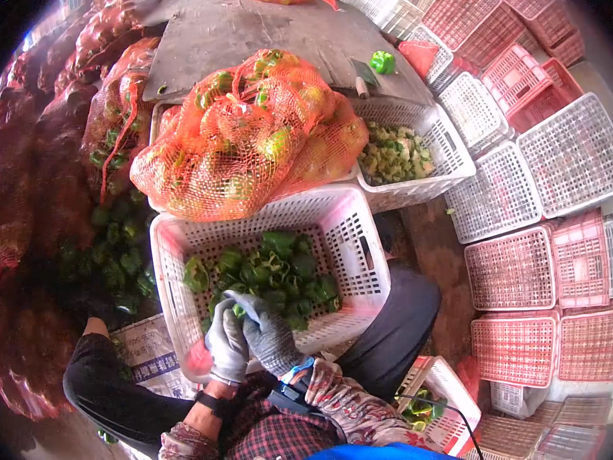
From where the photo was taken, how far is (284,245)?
30.05 inches

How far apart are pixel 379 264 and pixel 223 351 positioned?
1.432ft

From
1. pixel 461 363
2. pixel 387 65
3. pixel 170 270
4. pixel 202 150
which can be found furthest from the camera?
pixel 461 363

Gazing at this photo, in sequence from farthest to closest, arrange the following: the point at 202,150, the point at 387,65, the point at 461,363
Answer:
1. the point at 461,363
2. the point at 387,65
3. the point at 202,150

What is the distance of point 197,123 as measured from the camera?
0.379 m

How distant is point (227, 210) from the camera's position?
1.296 ft

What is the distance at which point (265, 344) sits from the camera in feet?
1.093

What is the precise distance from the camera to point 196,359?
0.474 meters

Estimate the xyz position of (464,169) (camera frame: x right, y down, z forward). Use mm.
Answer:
(615, -254, 758)

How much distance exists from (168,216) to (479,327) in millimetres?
1379

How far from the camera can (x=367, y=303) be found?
68.0 cm

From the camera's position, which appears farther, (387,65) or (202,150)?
(387,65)

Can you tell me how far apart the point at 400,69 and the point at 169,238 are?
39.95 inches

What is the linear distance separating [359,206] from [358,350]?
0.372 meters

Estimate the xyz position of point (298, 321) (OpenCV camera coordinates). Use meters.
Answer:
(-0.026, 0.292, 0.717)

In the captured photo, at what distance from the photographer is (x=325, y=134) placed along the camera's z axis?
0.458 m

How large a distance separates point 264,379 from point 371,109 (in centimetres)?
93.7

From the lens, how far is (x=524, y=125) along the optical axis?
0.686 metres

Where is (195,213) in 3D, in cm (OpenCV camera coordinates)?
(-19.7, -3.3, 38.6)

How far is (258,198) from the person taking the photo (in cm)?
40.3

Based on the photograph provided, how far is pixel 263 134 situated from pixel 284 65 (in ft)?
0.870

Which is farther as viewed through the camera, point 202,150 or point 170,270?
point 170,270
